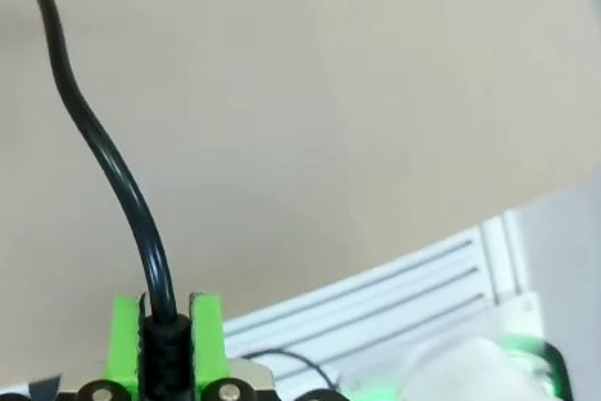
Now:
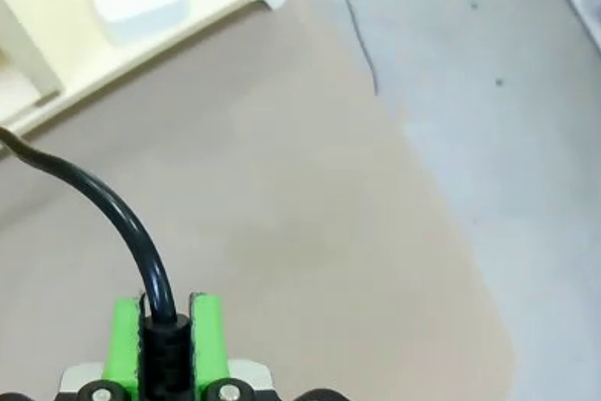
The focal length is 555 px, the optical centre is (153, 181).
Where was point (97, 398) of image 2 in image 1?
on the gripper
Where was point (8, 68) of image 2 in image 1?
out of view
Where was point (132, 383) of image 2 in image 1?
on the gripper
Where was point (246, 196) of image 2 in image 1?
out of view
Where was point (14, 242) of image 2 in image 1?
out of view
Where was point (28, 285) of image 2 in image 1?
out of view
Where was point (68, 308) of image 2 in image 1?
out of view
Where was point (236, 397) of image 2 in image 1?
on the gripper
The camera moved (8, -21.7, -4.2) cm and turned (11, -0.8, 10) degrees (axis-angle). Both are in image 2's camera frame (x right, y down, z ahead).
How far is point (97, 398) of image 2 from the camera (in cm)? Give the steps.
Match in image 1: it moves with the camera, so can't triangulate
Depth ≈ 10.3 cm
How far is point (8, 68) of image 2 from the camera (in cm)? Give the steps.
Match in image 1: out of view, so can't triangulate
Depth ≈ 41.0 cm
